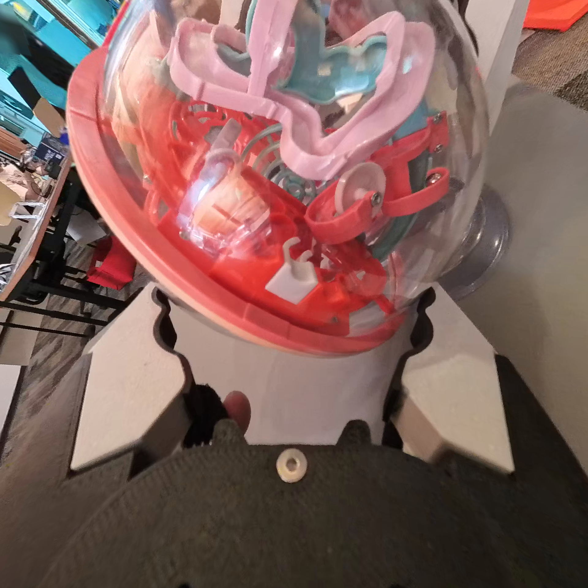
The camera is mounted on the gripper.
How much farther into the scene does pixel (20, 333) lie than pixel (473, 333)? (in cm) Answer: 370.1 centimetres
distance camera pixel (161, 477)
(in cm) Answer: 4.7 centimetres
What is the depth value of pixel (401, 269)? (in cm) Answer: 8.2 centimetres
So how far away from us is pixel (38, 27) in this picture? (in cm) Answer: 444.0 centimetres
Along the viewing direction, how far away is pixel (230, 184)? (in cm) Answer: 6.3 centimetres
Tell me the distance from the viewpoint to pixel (40, 3). (in cm) Answer: 441.6 centimetres
